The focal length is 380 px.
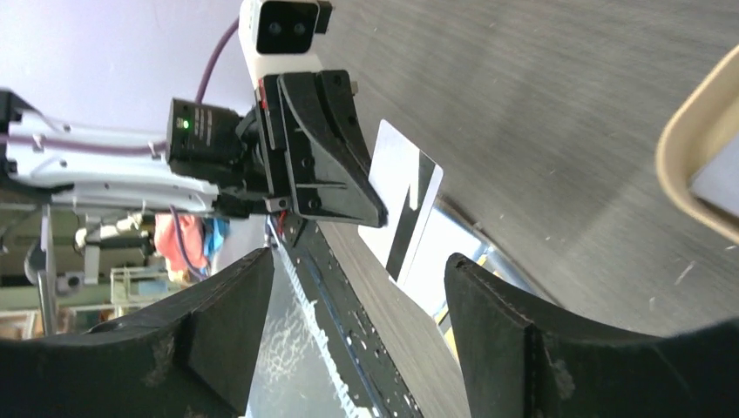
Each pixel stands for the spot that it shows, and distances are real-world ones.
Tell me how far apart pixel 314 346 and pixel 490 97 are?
0.428 meters

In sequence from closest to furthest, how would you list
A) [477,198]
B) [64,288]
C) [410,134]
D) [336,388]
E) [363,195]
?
[363,195], [477,198], [410,134], [336,388], [64,288]

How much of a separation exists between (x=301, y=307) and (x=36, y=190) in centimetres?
37.5

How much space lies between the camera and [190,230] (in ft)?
3.520

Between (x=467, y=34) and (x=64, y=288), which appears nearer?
(x=467, y=34)

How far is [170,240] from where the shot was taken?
1.086m

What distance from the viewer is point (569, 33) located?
0.283 m

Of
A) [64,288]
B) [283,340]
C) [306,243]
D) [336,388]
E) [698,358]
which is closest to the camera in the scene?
[698,358]

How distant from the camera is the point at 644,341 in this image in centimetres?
4.5

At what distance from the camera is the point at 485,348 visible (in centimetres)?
10.1

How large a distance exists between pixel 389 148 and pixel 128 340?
0.527 ft

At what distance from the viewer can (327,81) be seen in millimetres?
259

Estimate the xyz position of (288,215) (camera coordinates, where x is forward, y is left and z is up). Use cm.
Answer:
(66.5, 13.4, -0.3)

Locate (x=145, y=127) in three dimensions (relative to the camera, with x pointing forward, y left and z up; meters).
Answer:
(0.800, 0.470, 0.184)

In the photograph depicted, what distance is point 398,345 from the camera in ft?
1.387

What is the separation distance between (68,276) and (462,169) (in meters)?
0.998

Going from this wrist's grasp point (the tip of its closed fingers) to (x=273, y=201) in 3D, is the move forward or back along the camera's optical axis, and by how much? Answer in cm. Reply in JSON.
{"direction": "forward", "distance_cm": 12.1}

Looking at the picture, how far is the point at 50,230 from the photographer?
2.422 feet

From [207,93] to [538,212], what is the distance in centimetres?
75.1

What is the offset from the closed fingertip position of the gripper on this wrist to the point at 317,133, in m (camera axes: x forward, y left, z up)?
(0.093, 0.027, 0.069)

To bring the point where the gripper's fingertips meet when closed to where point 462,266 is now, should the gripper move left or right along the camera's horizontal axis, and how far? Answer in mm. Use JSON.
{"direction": "right", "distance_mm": 35}

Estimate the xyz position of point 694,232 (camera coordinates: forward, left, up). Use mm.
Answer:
(217, -191, -11)

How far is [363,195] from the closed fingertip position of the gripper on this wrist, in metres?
0.078

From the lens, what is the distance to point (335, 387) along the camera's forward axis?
1.686 feet

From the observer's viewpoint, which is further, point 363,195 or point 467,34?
point 467,34

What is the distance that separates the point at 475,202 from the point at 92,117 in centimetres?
77.9

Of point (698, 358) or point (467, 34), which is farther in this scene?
point (467, 34)
